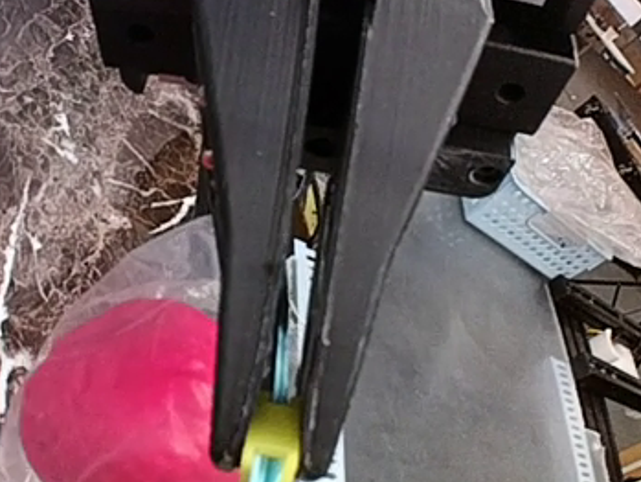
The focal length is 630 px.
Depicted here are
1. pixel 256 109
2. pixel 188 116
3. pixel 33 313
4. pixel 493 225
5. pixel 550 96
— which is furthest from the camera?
pixel 493 225

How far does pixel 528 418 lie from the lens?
1.920 ft

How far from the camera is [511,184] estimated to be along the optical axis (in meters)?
0.665

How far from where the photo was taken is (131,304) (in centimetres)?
16.9

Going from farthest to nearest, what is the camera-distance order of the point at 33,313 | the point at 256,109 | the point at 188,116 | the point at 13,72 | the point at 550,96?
the point at 188,116 > the point at 13,72 > the point at 33,313 > the point at 550,96 > the point at 256,109

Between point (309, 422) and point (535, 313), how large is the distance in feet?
2.239

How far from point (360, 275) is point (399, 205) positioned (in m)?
0.012

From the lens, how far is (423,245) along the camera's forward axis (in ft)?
2.043

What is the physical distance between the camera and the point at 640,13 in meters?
0.656

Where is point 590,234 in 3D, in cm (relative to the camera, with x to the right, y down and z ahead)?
(32.4, -0.3, 71.2)

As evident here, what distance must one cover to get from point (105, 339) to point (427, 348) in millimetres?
409

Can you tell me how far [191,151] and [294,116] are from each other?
0.396 meters

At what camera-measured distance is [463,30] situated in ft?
0.307

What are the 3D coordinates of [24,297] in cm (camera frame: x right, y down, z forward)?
(-15.9, 3.3, 31.5)

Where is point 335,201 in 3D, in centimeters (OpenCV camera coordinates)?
(0.2, -0.6, 9.1)

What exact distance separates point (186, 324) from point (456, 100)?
102 mm

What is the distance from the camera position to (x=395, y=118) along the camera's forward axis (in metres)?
0.092

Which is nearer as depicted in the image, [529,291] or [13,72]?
[13,72]

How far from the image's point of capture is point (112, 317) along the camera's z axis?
165mm

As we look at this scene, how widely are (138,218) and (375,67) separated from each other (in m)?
0.334

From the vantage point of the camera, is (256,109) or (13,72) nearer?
(256,109)

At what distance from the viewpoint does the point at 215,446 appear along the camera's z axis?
0.282 feet
